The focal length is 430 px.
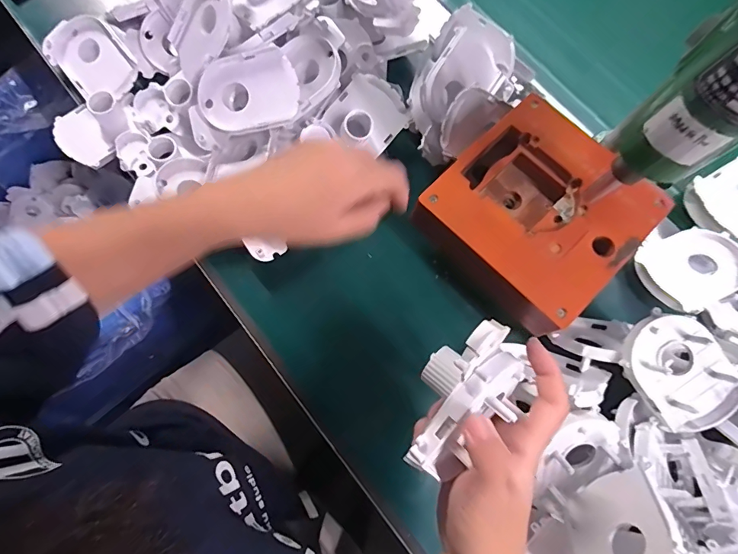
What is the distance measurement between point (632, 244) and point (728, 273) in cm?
11.7

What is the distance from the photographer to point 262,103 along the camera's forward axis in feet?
1.225

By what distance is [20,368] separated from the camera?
0.829 ft

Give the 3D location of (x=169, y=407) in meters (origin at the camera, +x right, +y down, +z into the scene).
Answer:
(-0.229, 0.149, 0.469)

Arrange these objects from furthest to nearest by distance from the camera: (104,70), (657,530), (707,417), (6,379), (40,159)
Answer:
1. (40,159)
2. (104,70)
3. (707,417)
4. (657,530)
5. (6,379)

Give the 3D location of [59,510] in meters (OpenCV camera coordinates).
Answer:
(-0.143, 0.107, 0.186)

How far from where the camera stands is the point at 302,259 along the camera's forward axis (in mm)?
384

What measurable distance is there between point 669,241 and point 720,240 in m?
0.039

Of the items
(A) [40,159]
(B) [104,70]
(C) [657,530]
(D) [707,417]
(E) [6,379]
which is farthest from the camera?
(A) [40,159]

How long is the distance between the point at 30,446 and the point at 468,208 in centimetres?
33.6

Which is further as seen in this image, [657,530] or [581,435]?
[581,435]

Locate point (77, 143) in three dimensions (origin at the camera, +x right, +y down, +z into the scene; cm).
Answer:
(-28.7, -13.2, 39.6)

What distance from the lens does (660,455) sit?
334 millimetres

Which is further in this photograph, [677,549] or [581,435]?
[581,435]

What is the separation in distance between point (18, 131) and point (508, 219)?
0.723m

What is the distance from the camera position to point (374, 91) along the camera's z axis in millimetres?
409

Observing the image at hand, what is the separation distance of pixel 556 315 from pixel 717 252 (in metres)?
0.189

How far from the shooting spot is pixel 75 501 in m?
0.194

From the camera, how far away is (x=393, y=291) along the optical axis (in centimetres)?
39.8

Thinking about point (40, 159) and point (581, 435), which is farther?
point (40, 159)

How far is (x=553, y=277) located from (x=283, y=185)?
22.0 cm

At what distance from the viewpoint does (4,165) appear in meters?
0.643

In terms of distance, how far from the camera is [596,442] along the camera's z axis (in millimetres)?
322
